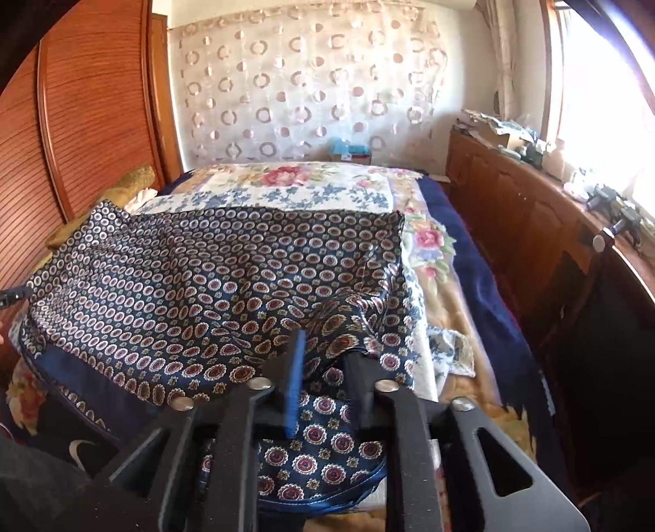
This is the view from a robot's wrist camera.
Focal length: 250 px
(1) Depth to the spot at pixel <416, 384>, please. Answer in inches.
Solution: ~6.6 in
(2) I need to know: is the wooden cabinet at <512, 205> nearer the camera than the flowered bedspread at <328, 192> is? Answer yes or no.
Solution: no
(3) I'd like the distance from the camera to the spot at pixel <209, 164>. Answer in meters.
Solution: ~2.081 m
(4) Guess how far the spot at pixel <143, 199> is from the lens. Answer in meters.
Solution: ~0.466 m
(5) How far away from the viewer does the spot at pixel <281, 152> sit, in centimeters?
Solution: ~200.4 cm
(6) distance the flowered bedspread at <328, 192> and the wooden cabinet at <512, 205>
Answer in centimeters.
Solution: ~121.2 cm
